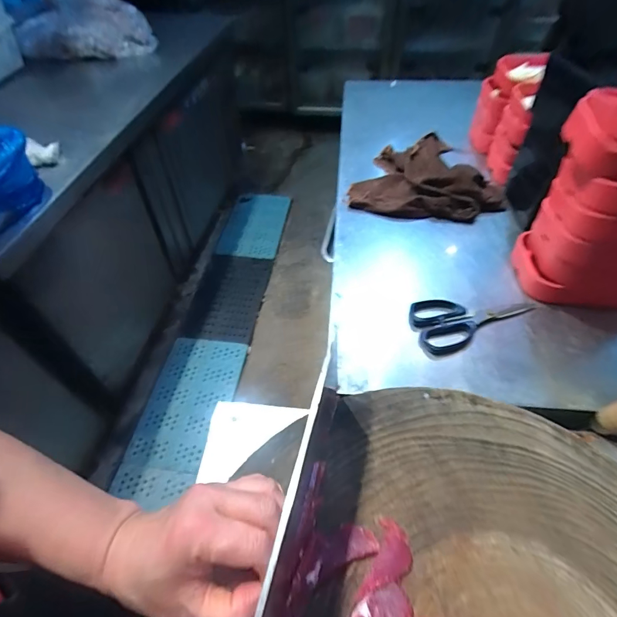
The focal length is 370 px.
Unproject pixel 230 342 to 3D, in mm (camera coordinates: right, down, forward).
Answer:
(-294, 126, 1389)

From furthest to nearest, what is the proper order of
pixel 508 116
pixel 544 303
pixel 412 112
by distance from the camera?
pixel 412 112 > pixel 508 116 > pixel 544 303

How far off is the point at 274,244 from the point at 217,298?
1.267 feet

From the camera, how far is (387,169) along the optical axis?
0.758 meters

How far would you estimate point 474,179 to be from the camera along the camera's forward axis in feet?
2.112

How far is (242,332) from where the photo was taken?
4.697ft

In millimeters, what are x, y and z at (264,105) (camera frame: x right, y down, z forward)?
(-265, -1230, 2243)

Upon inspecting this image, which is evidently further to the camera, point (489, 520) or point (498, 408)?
point (498, 408)

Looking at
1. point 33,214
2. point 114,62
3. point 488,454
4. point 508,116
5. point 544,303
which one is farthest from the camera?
point 114,62

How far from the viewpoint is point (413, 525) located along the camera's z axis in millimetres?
285

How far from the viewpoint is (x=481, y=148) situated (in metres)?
0.783

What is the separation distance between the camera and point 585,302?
0.508 m

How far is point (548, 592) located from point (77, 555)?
1.038 ft

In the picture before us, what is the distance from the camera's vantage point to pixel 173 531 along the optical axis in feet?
0.730

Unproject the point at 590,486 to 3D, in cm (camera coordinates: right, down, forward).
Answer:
(22.4, 14.2, 29.4)

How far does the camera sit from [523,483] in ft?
0.985

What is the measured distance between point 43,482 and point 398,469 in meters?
0.266

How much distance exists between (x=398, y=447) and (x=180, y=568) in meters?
0.187

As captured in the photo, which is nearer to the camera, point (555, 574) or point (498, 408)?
point (555, 574)

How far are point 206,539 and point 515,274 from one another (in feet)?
1.771

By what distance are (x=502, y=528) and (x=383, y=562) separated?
96 millimetres

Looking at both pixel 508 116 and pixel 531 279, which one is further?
pixel 508 116

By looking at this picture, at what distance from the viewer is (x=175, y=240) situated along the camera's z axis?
4.538 feet
